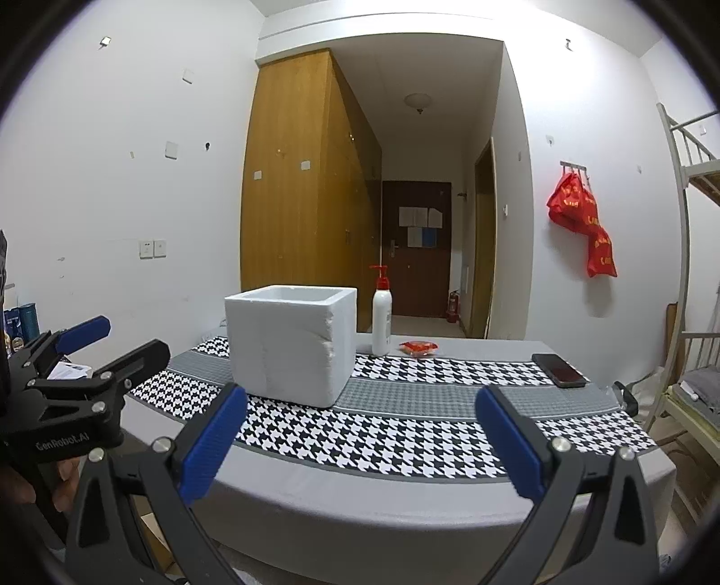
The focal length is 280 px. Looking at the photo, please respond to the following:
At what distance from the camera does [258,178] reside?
5.425ft

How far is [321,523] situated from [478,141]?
3.231 meters

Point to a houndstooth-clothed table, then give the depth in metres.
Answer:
(360,432), 0.340 metres

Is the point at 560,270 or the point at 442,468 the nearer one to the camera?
the point at 442,468

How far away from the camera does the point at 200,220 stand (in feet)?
4.437

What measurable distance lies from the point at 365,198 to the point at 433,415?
9.392 ft

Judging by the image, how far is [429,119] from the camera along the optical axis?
262.8cm

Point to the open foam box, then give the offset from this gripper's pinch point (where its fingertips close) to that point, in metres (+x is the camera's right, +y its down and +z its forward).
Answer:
(288, 347), offset (-0.104, 0.022, 0.254)

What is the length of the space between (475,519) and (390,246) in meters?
4.032

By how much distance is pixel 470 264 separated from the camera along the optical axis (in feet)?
10.242

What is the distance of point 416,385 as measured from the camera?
471 millimetres

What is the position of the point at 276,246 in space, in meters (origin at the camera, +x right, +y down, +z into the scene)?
(-0.544, -0.387, 1.712)

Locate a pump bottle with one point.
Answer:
(381, 320)

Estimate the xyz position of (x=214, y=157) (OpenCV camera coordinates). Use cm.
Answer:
(-90.3, -92.1, 135.5)

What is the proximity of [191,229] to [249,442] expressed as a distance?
1.418 meters

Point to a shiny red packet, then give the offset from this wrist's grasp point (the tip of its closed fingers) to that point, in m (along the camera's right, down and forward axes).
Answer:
[419,348], offset (0.130, 0.057, 0.474)

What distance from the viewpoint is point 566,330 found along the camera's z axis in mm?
1297

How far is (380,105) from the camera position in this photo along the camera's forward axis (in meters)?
2.371

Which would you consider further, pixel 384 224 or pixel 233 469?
pixel 384 224

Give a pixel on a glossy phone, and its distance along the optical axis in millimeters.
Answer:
[559, 370], 459 millimeters

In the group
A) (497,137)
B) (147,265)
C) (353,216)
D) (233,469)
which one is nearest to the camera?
(233,469)

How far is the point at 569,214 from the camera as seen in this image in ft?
3.590
